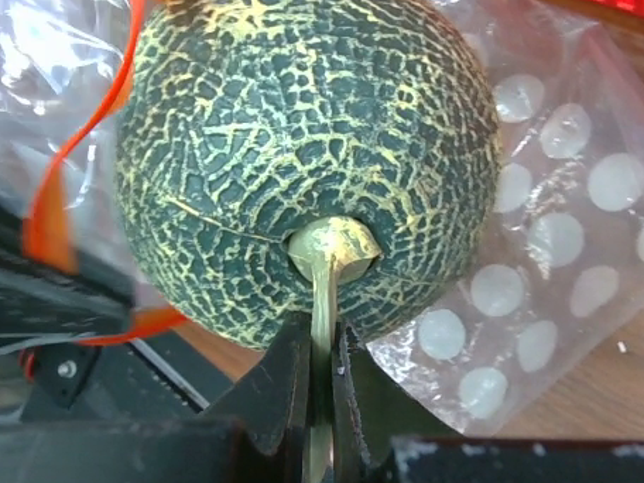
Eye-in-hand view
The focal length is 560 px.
Q1. Would the surface at (503, 290) be more than 50 centimeters from the camera in this shot? (yes/no)
A1. No

Q2. Would the surface at (380, 154) be more than 20 centimeters from the camera in this shot? (yes/no)
A2. No

Q3. Would the surface at (472, 276) be more than 18 centimeters from the camera in this shot? (yes/no)
A3. Yes

Q4. Would the surface at (599, 100) be more than 20 centimeters from the camera in this shot? (yes/no)
A4. Yes

Q5. Would the surface at (373, 74) be more than 28 centimeters from the camera in this shot? (yes/no)
A5. No

Q6. Would the surface at (607, 26) be more than 70 centimeters from the camera in this shot? (yes/no)
A6. No

Q7. What's the distance to the surface at (261, 249) from the camera position? Tell me briefly.
A7. Somewhere near 13.4 centimeters.

